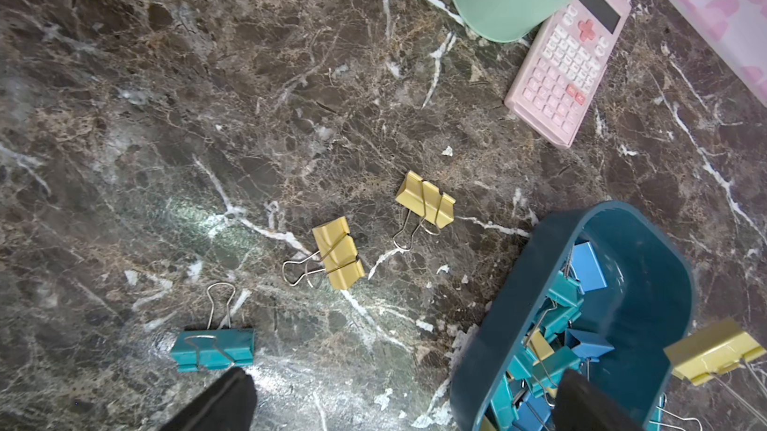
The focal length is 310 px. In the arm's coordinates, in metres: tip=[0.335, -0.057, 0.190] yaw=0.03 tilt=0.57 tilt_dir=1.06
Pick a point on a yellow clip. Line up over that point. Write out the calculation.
Yellow clip: at (709, 352)
Going straight down, the gripper lands at: (338, 280)
Error right in the image ≈ 0.251 m
Error up in the image ≈ -0.046 m
Image right, in the arm's axes = (cos(yaw), sin(yaw)) = (cos(0.03), sin(0.03)) = (1.000, 0.030)
Image up, in the arm's axes = (-sin(yaw), cos(yaw)) = (-0.030, 1.000)
Move = error right × image right + error up × image up = 0.251 × (1.000, 0.030) + (-0.046) × (-0.030, 1.000) = (0.252, -0.038) m
Target = tip + move = (0.335, -0.057) + (0.252, -0.038) = (0.587, -0.095) m
Distance to move = √(0.252² + (-0.038)²) = 0.255 m
Lined up to begin with (within 0.02 m)? 0.255 ≥ 0.02, so no
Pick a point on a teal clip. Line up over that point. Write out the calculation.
Teal clip: at (501, 416)
Going straight down, the gripper lands at: (338, 280)
Error right in the image ≈ 0.146 m
Error up in the image ≈ -0.125 m
Image right, in the arm's axes = (cos(yaw), sin(yaw)) = (cos(0.03), sin(0.03)) = (1.000, 0.030)
Image up, in the arm's axes = (-sin(yaw), cos(yaw)) = (-0.030, 1.000)
Move = error right × image right + error up × image up = 0.146 × (1.000, 0.030) + (-0.125) × (-0.030, 1.000) = (0.150, -0.121) m
Target = tip + move = (0.335, -0.057) + (0.150, -0.121) = (0.485, -0.178) m
Distance to move = √(0.150² + (-0.121)²) = 0.193 m
Lined up to begin with (within 0.02 m)? 0.193 ≥ 0.02, so no
